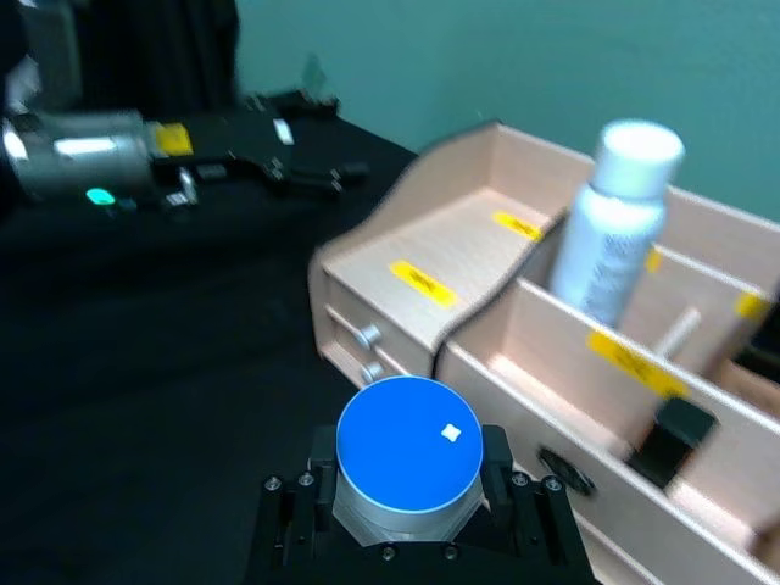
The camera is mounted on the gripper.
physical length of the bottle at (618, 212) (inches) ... 3.9
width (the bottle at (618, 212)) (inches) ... 1.6
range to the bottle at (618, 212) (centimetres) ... 22.6
